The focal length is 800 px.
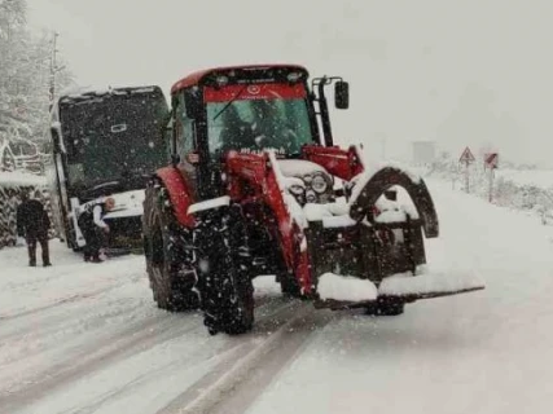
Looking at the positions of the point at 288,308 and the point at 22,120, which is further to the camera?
the point at 22,120

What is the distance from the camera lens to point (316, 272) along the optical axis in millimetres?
5773

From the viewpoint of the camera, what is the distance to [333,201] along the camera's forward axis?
6.25 meters

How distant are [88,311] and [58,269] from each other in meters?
5.31

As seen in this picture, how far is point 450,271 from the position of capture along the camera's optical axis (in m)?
5.90

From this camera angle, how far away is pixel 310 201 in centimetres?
623

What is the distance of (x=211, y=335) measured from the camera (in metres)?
6.84

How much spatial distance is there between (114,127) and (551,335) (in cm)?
1104

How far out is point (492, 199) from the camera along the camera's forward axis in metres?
25.3

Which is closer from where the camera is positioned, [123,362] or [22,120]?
[123,362]

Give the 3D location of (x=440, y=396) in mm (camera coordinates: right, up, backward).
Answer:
(930, -1080, -4581)

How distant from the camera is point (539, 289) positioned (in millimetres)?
8304

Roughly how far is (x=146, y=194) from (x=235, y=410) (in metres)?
4.63

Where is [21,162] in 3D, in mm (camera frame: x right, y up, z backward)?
(-8452, 1462, -26307)

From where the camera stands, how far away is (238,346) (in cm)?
636

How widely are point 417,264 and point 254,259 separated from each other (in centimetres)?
143

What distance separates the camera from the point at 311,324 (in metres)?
7.13

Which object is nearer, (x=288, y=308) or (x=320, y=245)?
(x=320, y=245)

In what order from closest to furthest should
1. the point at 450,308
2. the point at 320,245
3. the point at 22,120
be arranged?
1. the point at 320,245
2. the point at 450,308
3. the point at 22,120

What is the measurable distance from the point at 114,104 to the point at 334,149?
917 cm

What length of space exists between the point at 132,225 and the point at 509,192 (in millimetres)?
16746

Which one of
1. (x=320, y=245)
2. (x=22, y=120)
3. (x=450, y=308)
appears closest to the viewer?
(x=320, y=245)

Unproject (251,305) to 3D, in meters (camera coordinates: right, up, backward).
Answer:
(-0.21, -0.83, -6.69)
